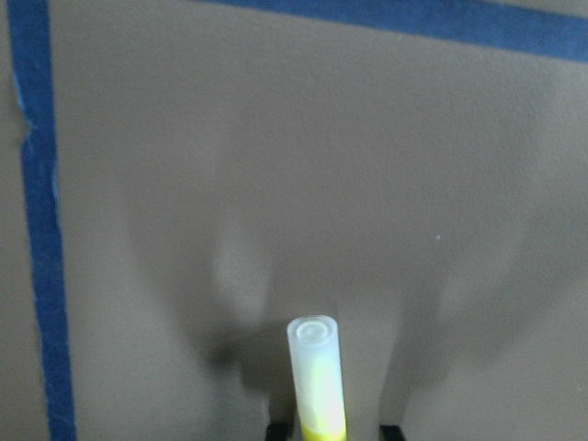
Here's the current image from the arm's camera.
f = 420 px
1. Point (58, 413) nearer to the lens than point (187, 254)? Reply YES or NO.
NO
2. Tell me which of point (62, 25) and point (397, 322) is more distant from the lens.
point (397, 322)
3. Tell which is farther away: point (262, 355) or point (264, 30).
point (262, 355)
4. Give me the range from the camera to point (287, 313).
about 5.5 in
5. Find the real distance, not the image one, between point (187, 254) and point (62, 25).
about 2.7 in
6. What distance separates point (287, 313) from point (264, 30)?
about 3.3 in
